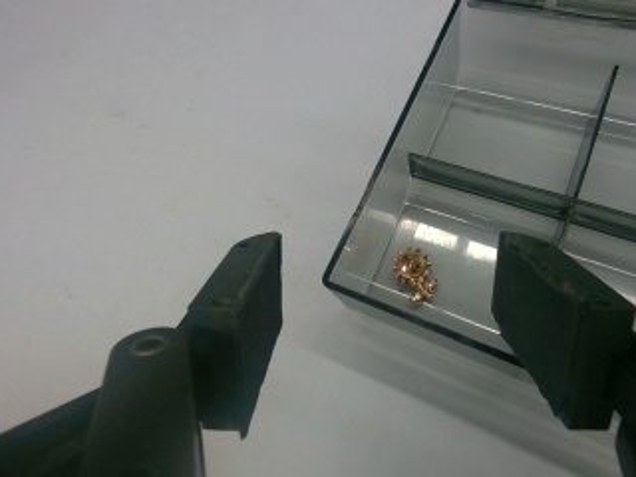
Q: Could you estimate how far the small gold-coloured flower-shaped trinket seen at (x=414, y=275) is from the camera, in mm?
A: approx. 164 millimetres
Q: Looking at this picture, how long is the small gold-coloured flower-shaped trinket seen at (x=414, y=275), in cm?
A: approx. 1.9 centimetres
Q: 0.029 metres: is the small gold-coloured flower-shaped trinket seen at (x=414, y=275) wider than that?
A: no
